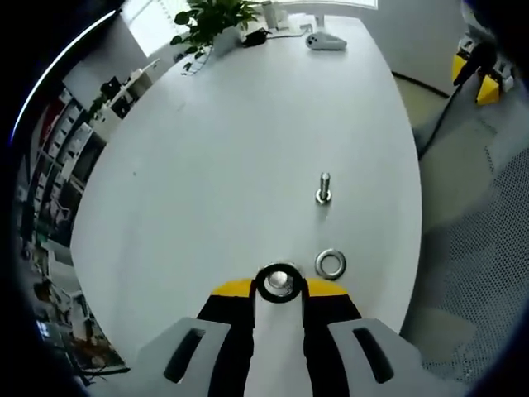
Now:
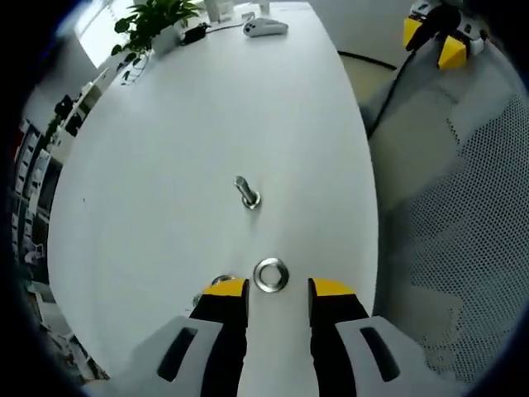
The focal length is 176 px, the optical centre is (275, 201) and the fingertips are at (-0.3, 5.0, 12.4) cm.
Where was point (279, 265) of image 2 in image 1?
[340, 257]
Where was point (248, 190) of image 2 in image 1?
[326, 186]
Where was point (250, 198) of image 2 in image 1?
[324, 195]
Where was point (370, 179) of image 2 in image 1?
[418, 196]
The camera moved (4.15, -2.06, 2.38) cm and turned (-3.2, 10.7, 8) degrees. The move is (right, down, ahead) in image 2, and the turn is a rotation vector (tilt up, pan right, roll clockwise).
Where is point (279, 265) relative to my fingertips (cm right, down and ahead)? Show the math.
Match in image 1: (340, 257)
Lens distortion: too large to triangulate
Depth by eye ≈ 17.8 cm
Right of the camera ≈ 0.4 cm
Down from the camera ≈ 6.7 cm
Offset = (right, down, depth) - fingertips = (0.4, 6.7, 17.8) - (-0.3, 5.0, 12.4) = (0.7, 1.7, 5.4) cm
Between the fingers? no
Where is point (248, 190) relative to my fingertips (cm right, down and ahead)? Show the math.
Match in image 1: (326, 186)
Lens distortion: small
Without the rotation = (326, 186) rotated by (3.2, -10.7, -8) degrees = (289, 172)
Parallax in x = 289 - 248 = 41 px
Pixels from centre = 289 - 275 = 14 px
Depth = (focal length × move right - pixels from centre × move ahead) / parallax = (176 × 4.15 - 14 × 2.38) / 41 = (730.4 - 33.32) / 41 = 697.08 / 41 = 17.0 cm
Right of the camera = (x - centre x) × depth / focal length = (248 - 275) × 17.0 / 176 = -2.6 cm
Down from the camera = (y - centre y) × depth / focal length = (190 - 201) × 17.0 / 176 = -1.1 cm
Offset = (right, down, depth) - fingertips = (-2.6, -1.1, 17.0) - (-0.3, 5.0, 12.4) = (-2.3, -6.1, 4.6) cm
Between the fingers? no
